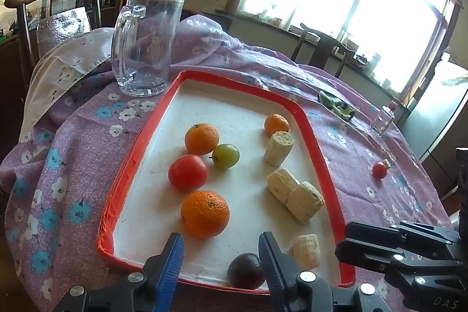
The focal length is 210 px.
If a tool sweeps the green grape at x=226, y=155 leftward in the camera image, does the green grape at x=226, y=155 get closer to the small red tomato at x=379, y=169? Answer: No.
Suppose you list the objects from nearest to farthest relative to the camera. Is the small bottle at x=383, y=119 listed earlier than the green grape at x=226, y=155? Answer: No.
At a constant speed, which of the small bottle at x=383, y=119 or the dark plum would the camera reach later if heading straight for it? Answer: The small bottle.
Towing the green grape at x=226, y=155 and the dark plum away from the lens together, is the dark plum the trailing one? Answer: Yes.
To slide the dark plum horizontally in the image until it touches the small bottle at x=383, y=119, which way does the dark plum move, left or right? Answer: Right.
